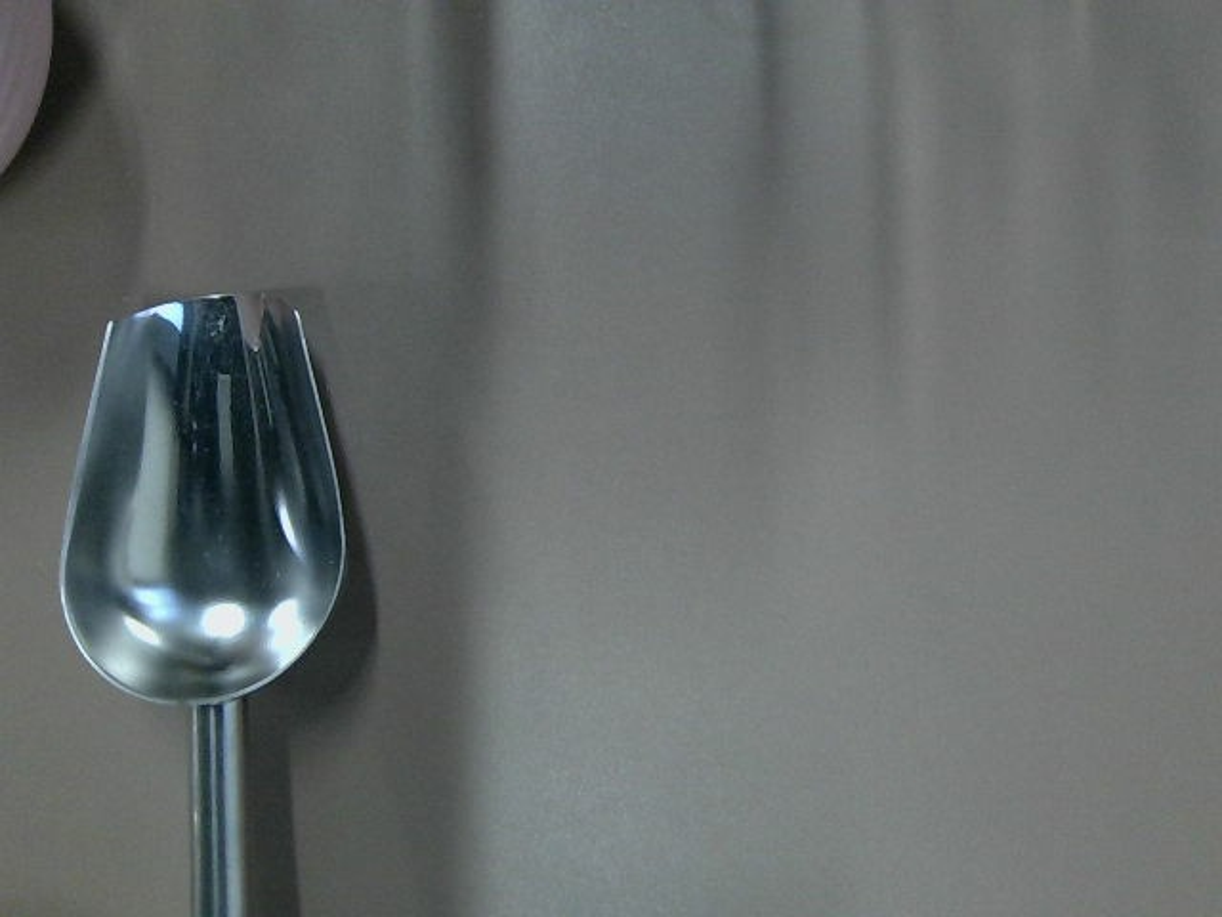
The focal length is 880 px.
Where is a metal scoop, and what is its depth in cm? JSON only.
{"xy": [201, 568], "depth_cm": 30.7}
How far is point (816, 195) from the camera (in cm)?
33.5
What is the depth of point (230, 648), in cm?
30.2
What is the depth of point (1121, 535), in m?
0.34
